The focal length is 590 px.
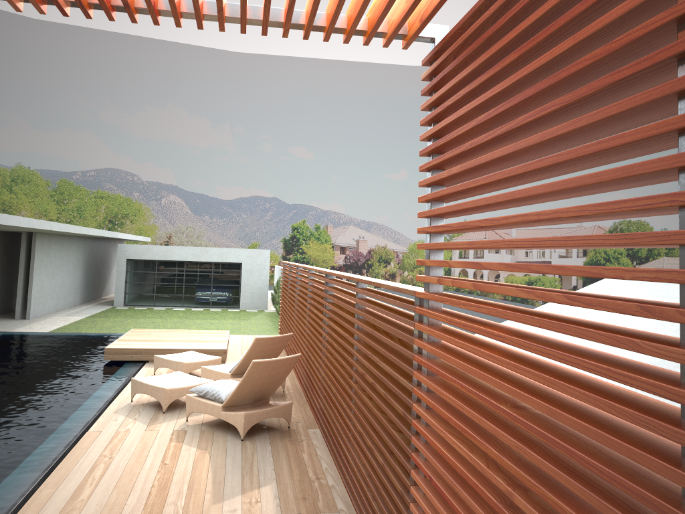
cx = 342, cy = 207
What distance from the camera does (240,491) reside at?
4.75 m

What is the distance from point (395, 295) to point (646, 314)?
2.77 meters

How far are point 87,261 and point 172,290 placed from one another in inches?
168

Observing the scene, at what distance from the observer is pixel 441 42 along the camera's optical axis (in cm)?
300

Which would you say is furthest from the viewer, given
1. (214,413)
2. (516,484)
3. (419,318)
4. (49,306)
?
(49,306)

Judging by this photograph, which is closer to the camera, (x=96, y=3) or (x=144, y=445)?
(x=96, y=3)

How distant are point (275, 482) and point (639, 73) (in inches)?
179

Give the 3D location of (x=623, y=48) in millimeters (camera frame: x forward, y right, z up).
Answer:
(1544, 735, 415)

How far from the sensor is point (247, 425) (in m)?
6.05

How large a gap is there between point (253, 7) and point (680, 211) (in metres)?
2.36

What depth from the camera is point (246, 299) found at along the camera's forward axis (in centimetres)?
2724

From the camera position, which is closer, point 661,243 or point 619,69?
point 661,243

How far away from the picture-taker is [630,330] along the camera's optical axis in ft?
5.30

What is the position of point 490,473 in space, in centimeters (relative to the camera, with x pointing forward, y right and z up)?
(218, 54, -98)

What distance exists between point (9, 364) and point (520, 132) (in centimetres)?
982

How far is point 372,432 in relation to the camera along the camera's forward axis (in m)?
4.07

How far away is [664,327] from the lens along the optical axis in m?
10.9

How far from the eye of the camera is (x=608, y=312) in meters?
12.9

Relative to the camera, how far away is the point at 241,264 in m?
27.4

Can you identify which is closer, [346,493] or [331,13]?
[331,13]

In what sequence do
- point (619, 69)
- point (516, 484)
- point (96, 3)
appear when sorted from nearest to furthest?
point (619, 69), point (516, 484), point (96, 3)

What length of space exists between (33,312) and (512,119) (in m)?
21.8

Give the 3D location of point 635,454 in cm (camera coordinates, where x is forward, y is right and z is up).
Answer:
(140, 70, -58)
